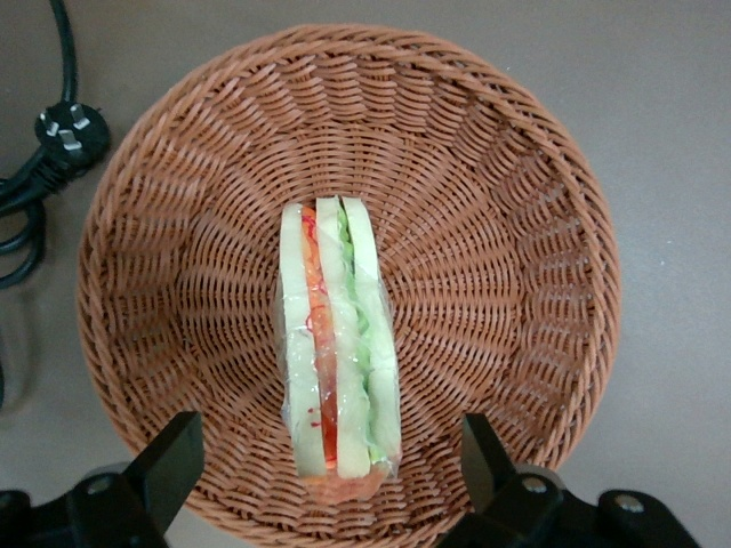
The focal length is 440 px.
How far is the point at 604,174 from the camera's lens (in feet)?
0.920

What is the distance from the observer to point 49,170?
26.8cm

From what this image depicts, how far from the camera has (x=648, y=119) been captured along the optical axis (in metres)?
0.276

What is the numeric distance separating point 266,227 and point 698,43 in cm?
28.7

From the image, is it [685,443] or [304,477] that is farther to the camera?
[685,443]

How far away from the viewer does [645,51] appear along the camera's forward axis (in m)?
0.272

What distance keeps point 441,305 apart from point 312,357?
10.7 centimetres

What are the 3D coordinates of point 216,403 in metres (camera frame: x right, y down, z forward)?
(-0.098, 0.080, 0.286)

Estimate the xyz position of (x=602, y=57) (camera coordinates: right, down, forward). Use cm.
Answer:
(14.5, -13.8, 27.3)

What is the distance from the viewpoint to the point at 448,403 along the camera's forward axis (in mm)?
285

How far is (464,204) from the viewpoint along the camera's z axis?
0.878 ft

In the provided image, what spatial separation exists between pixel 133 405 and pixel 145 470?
0.161 m

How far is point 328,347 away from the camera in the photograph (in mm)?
197

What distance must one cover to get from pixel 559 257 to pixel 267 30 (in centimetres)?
22.3

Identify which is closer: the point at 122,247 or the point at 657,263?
the point at 122,247

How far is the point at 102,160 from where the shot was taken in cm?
28.3

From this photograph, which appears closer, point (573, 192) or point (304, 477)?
point (304, 477)

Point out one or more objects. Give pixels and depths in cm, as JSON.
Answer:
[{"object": "basket", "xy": [503, 250], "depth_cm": 27.2}, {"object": "wrapped sandwich", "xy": [336, 355], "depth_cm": 19.5}]
